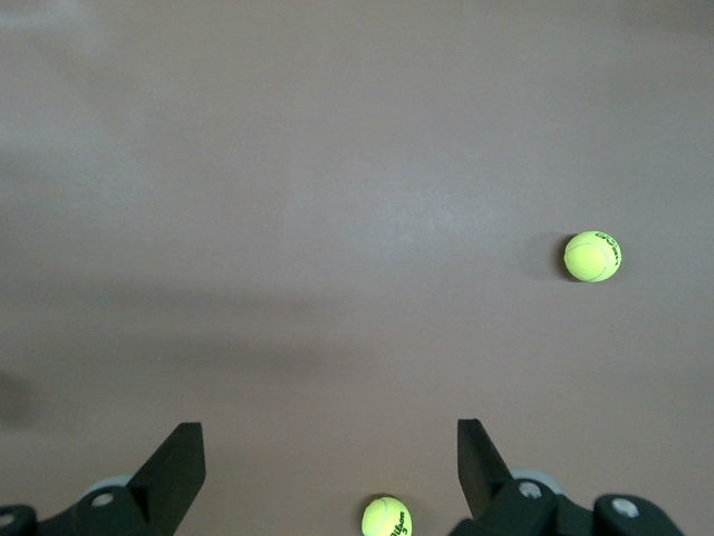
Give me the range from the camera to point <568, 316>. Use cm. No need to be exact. 59 cm
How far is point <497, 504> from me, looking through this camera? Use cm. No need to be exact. 10 cm
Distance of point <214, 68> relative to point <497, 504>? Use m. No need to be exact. 0.61 m
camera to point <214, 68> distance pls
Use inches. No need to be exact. 22 in
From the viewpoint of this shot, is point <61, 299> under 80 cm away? Yes
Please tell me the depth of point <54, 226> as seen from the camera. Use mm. 583 mm
